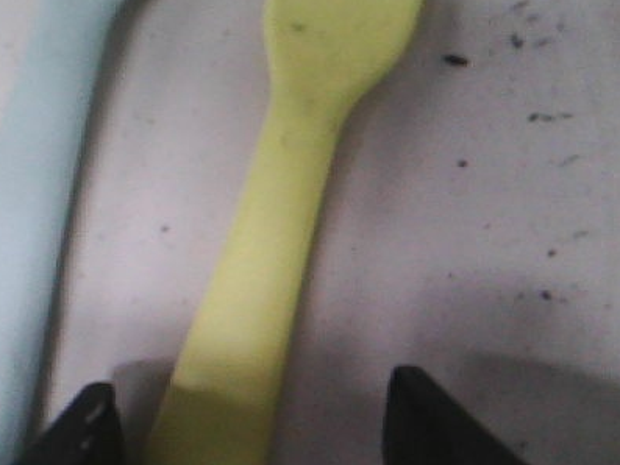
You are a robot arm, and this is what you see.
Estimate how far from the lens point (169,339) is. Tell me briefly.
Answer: Relative to the camera, point (169,339) sits at a depth of 13.0 centimeters.
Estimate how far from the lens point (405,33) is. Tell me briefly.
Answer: Relative to the camera, point (405,33) sits at a depth of 13.1 centimeters.
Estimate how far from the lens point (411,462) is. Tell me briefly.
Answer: Relative to the camera, point (411,462) sits at a depth of 9.0 centimeters.
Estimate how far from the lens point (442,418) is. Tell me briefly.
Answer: Relative to the camera, point (442,418) sits at a depth of 9.8 centimeters.
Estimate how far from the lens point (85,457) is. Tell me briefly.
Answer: Relative to the camera, point (85,457) sits at a depth of 8.9 centimeters.
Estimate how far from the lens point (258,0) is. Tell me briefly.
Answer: Relative to the camera, point (258,0) sits at a depth of 13.5 centimeters.
